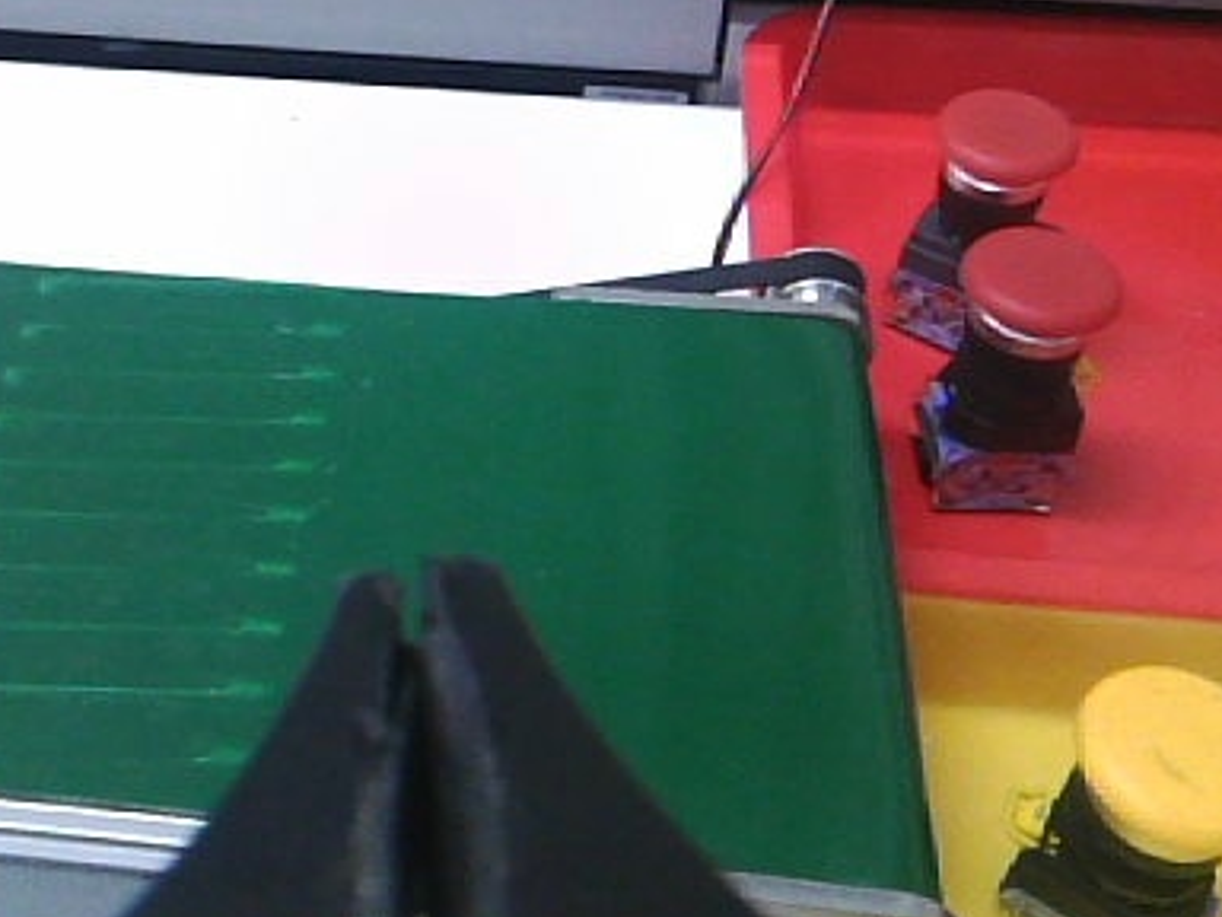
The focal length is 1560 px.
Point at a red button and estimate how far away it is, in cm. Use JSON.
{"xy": [1004, 138], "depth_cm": 43.5}
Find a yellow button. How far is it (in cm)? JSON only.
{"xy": [1188, 768], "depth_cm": 29.3}
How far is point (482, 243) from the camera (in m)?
0.524
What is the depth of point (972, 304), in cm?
39.7
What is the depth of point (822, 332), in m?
0.390
